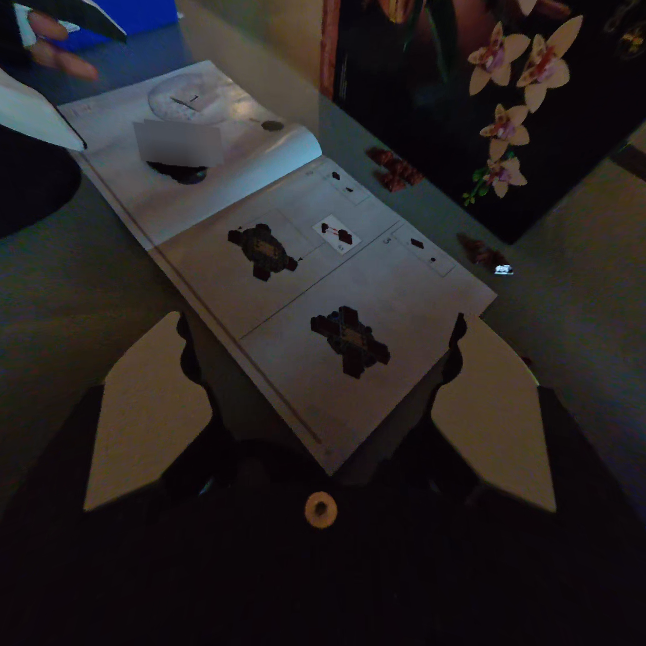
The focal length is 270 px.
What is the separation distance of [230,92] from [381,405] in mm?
342

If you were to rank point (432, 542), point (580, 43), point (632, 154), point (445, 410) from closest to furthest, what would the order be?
point (432, 542)
point (445, 410)
point (580, 43)
point (632, 154)

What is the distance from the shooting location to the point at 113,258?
0.641ft

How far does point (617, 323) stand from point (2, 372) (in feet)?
1.36

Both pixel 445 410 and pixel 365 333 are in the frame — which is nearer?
pixel 445 410

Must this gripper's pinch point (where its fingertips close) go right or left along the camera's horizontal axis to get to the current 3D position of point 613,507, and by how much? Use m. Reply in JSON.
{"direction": "right", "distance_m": 0.059}

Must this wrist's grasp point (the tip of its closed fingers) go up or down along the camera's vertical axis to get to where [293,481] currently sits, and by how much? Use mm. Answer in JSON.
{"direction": "down", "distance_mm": 93}

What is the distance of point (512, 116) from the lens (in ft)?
0.58

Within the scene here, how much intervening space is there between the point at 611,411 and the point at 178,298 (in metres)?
0.30

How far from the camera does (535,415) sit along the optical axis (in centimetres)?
7.1

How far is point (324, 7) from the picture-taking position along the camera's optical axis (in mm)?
240

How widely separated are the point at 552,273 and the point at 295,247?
209 millimetres

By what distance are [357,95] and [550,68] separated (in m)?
0.16

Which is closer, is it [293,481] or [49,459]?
[49,459]

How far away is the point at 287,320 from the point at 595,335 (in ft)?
0.74

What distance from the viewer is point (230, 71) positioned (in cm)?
30.1

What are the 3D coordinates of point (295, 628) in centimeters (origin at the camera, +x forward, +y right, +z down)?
(3.7, -0.4, 4.2)

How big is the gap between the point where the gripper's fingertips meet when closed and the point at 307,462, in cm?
8.8

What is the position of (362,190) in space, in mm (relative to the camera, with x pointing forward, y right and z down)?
(242, 35, -118)

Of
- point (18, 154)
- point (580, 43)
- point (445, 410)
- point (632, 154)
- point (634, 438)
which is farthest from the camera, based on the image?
point (632, 154)

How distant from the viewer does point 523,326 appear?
0.650ft

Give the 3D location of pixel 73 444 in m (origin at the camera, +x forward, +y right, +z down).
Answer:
(0.064, -0.059, 0.028)

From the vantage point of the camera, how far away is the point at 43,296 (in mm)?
180

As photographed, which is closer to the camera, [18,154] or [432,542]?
[432,542]

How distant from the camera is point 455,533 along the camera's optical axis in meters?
0.05

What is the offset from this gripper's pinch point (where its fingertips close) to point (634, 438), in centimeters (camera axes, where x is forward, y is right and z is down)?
(2.7, 19.8, 8.3)

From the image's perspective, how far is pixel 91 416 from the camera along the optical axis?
2.76 inches
